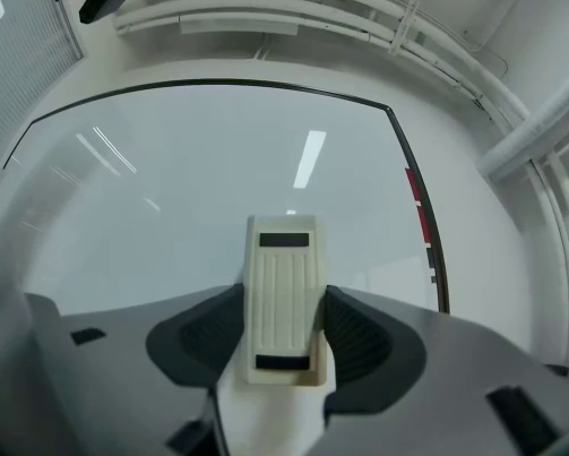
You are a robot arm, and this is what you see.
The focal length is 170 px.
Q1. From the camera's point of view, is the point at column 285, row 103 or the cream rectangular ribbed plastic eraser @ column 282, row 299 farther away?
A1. point at column 285, row 103

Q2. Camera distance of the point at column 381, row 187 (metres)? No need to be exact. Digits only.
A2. 0.21

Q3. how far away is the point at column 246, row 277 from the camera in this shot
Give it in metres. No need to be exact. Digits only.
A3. 0.10

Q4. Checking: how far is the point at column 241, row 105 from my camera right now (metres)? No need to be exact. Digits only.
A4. 0.23

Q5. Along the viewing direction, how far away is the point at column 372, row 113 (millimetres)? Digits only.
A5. 264

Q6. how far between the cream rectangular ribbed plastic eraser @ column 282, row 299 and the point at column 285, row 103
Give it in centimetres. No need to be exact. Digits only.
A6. 29

